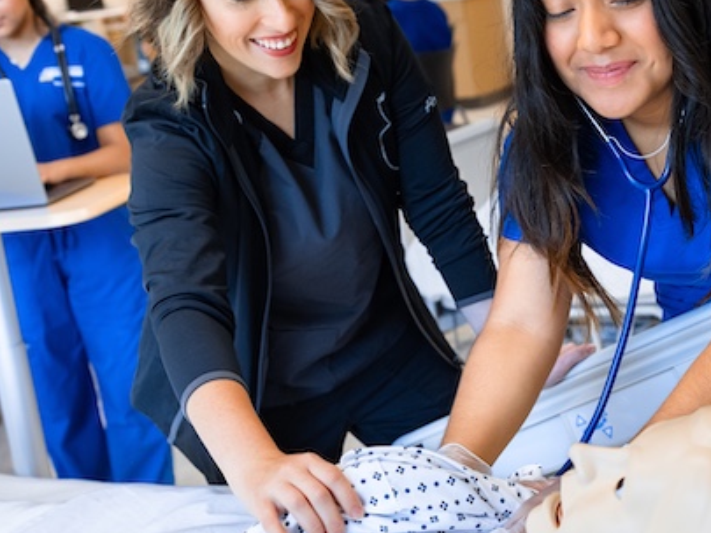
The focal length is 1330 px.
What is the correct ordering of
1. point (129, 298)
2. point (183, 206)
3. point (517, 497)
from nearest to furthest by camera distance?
1. point (517, 497)
2. point (183, 206)
3. point (129, 298)

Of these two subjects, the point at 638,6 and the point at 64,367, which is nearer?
the point at 638,6

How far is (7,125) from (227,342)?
4.64 ft

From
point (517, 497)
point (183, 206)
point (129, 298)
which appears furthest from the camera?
point (129, 298)

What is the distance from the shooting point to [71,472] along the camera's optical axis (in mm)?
3241

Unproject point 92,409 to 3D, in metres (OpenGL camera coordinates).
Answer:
(-0.63, -0.34, -3.25)

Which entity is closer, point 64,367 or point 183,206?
point 183,206

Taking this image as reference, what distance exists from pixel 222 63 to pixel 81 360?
1.61 m

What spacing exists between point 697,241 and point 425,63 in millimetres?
4142

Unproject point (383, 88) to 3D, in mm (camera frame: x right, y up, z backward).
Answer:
(39, 244, -1827)

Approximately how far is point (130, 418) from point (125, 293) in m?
0.30

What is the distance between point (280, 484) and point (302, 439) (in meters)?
0.65

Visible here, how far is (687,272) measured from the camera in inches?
60.2

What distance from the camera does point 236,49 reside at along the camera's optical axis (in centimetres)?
167

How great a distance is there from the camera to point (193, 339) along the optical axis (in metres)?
1.51

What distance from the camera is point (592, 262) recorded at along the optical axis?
121 inches

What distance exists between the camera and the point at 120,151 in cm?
305

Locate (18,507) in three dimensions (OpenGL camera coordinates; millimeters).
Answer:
(-459, -330, -1857)

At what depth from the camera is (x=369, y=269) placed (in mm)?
1851

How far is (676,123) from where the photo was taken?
1.40m

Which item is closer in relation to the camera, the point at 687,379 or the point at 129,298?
the point at 687,379

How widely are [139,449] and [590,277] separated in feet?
6.07

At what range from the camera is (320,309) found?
1.85 m
